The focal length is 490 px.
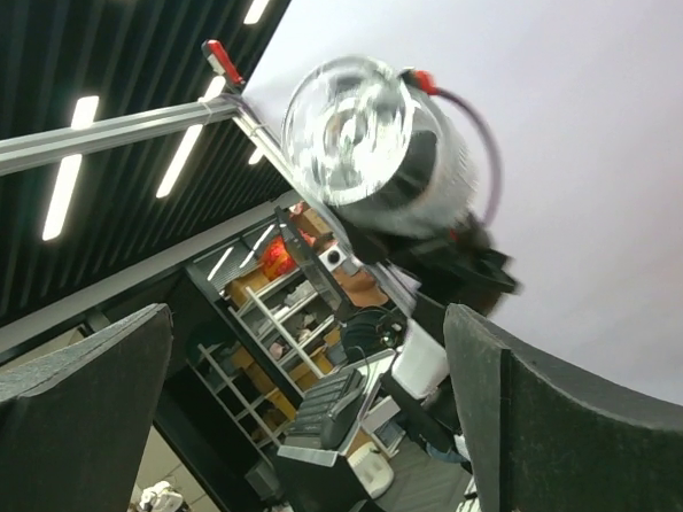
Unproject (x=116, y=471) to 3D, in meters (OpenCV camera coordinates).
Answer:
(-0.051, 0.049, 0.110)

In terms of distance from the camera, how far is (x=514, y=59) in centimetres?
66.0

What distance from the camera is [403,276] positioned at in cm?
88.3

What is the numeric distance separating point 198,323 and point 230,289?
0.492 metres

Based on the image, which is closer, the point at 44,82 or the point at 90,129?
the point at 90,129

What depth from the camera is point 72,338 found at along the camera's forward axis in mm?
3787

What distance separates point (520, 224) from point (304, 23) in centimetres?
47.3

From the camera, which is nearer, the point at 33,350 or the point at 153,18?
the point at 153,18

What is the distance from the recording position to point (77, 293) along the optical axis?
3.868 metres

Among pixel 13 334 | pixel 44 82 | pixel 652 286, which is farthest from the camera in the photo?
pixel 13 334

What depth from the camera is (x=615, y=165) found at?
0.649 meters

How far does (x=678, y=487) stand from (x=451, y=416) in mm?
599

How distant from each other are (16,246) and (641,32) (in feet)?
10.816

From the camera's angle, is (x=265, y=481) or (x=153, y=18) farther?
(x=265, y=481)

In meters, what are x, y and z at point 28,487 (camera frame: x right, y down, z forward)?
(-0.050, 0.037, 0.077)

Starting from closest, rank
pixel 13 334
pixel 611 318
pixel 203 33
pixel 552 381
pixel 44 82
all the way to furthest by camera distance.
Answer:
pixel 552 381 → pixel 611 318 → pixel 44 82 → pixel 203 33 → pixel 13 334

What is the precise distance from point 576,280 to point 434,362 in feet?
1.041

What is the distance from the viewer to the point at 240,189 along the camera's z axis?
461.6 centimetres

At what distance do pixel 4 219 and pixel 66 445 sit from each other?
124.25 inches

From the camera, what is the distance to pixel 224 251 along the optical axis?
483.6 centimetres

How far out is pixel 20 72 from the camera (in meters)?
1.940

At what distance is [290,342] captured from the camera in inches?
169.76

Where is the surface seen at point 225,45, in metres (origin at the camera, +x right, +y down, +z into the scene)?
(-0.647, -1.172, 2.706)
